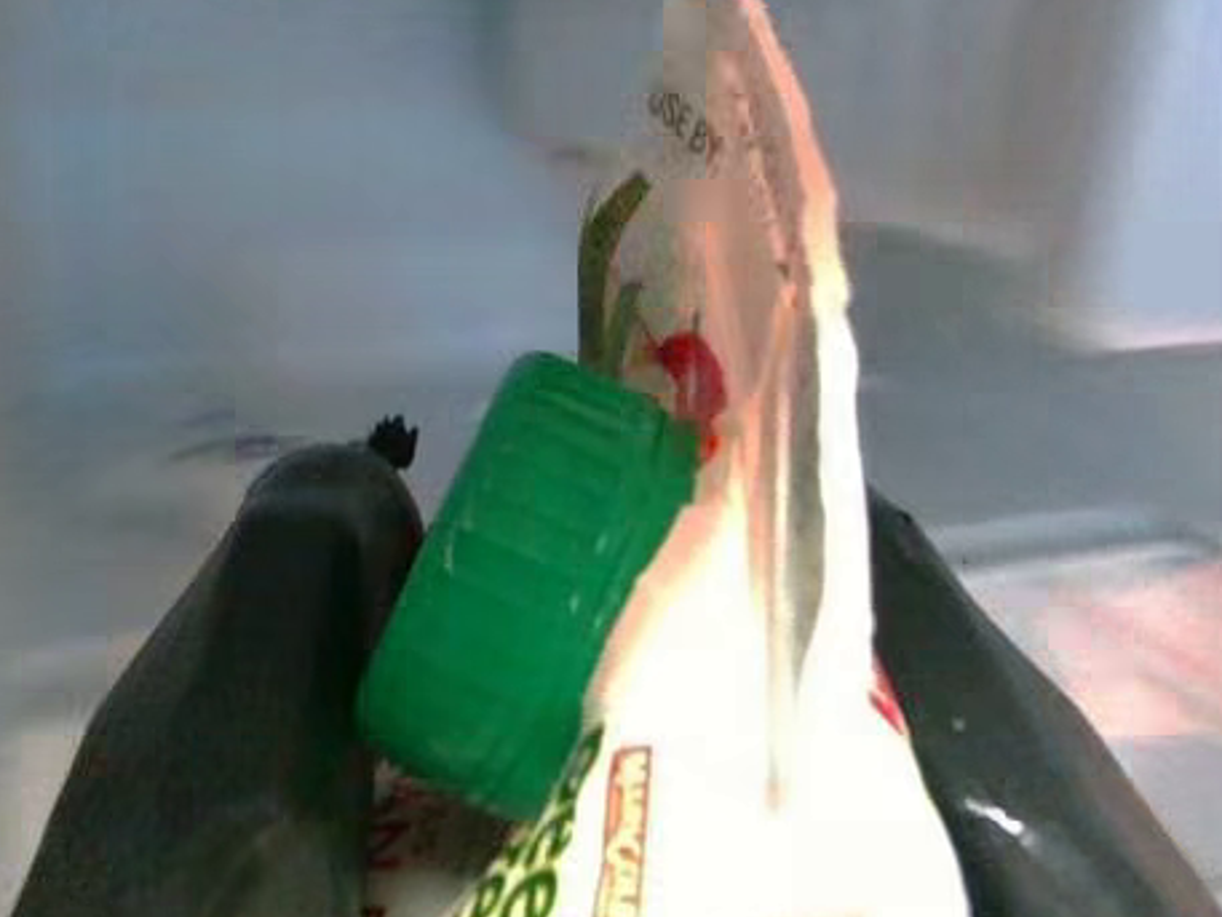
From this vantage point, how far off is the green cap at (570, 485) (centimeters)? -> 6.6 cm.
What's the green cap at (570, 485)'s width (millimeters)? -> 12 mm.
